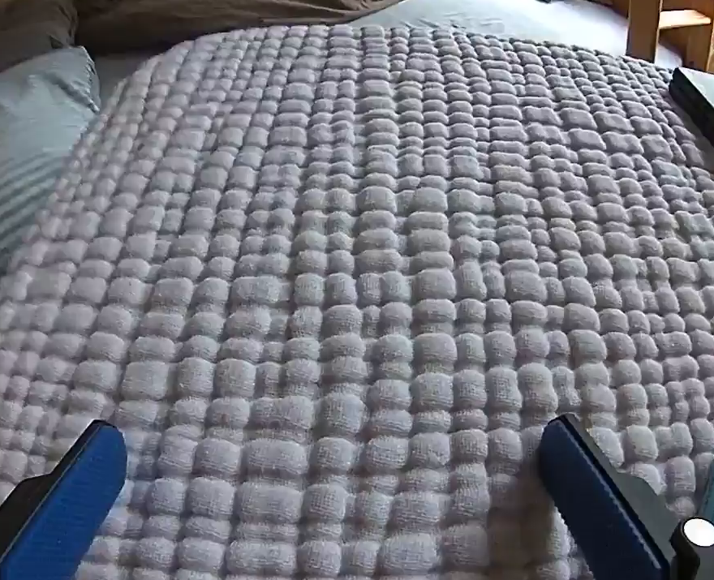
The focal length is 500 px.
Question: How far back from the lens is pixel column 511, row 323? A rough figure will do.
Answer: Close to 13 cm.

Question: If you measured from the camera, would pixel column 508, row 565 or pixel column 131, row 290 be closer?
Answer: Pixel column 508, row 565, by the look of it.

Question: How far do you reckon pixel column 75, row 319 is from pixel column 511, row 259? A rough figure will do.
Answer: My estimate is 13 cm.

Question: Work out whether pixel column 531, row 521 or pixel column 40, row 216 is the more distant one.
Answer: My answer is pixel column 40, row 216.

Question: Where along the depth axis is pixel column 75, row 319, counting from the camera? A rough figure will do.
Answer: Roughly 13 cm.

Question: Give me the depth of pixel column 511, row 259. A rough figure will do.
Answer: 14 cm from the camera.

